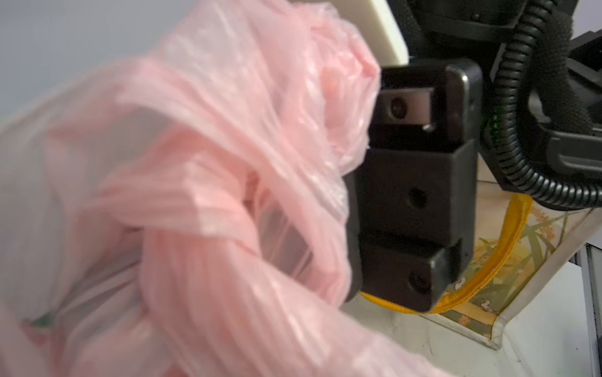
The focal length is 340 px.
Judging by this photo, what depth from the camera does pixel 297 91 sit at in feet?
0.219

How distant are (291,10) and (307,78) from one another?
1.5 centimetres

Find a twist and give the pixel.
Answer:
(202, 259)

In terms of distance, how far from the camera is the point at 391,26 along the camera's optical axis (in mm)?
104

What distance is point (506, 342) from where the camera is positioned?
15.58 inches

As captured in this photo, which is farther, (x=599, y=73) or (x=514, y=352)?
(x=514, y=352)

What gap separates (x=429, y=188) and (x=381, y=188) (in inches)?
0.59

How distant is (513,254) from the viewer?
341mm

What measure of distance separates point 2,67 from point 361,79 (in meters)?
0.522

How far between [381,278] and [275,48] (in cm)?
7.5

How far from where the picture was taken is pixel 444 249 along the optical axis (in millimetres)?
102

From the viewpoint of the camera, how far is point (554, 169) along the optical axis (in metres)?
0.137

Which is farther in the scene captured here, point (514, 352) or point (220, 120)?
point (514, 352)

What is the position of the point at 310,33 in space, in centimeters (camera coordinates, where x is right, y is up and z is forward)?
(0.2, 3.0, 7.5)

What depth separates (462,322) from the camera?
403mm

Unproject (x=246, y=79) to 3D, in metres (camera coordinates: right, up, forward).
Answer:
(-0.009, 0.017, 0.063)

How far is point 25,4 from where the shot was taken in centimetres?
44.0

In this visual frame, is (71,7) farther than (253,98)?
Yes
